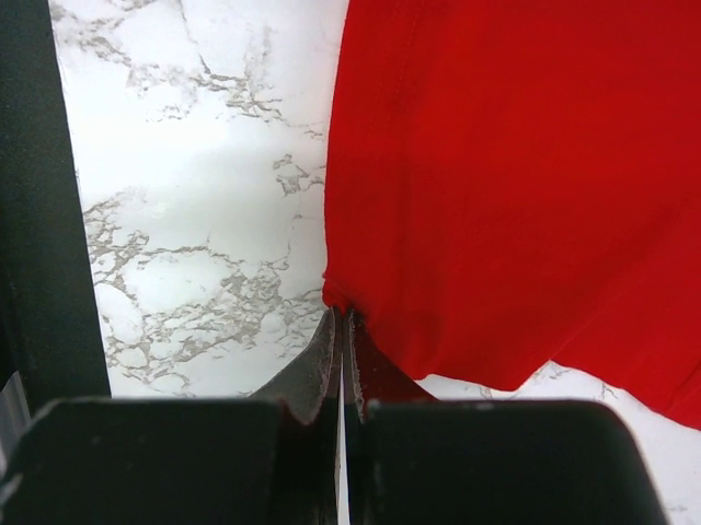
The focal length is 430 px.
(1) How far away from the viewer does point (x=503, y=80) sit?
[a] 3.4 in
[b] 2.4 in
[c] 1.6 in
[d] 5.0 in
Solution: [d]
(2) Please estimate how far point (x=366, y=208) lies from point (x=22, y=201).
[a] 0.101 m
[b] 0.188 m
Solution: [a]
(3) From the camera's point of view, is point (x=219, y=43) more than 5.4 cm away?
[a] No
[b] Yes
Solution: [b]
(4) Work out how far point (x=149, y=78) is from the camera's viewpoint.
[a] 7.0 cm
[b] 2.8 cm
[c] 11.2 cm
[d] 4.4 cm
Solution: [c]
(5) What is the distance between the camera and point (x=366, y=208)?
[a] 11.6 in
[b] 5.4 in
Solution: [b]
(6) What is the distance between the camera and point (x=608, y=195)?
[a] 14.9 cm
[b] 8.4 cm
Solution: [a]
